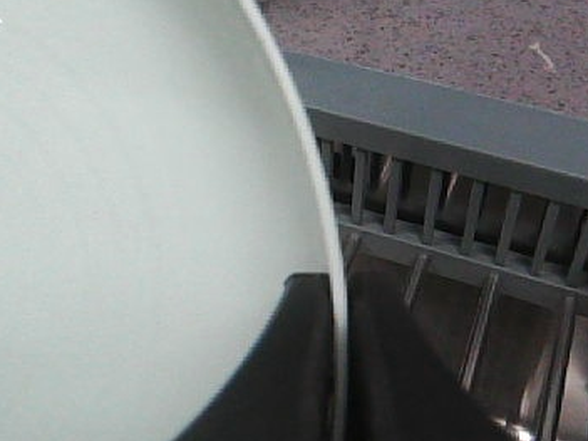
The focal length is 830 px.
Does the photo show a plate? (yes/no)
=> yes
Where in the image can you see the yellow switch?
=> no yellow switch in view
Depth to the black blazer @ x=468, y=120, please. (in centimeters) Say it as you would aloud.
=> not in view
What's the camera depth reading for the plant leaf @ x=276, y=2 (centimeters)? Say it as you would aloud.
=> plant leaf not visible
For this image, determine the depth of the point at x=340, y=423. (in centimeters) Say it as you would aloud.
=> eleven centimetres
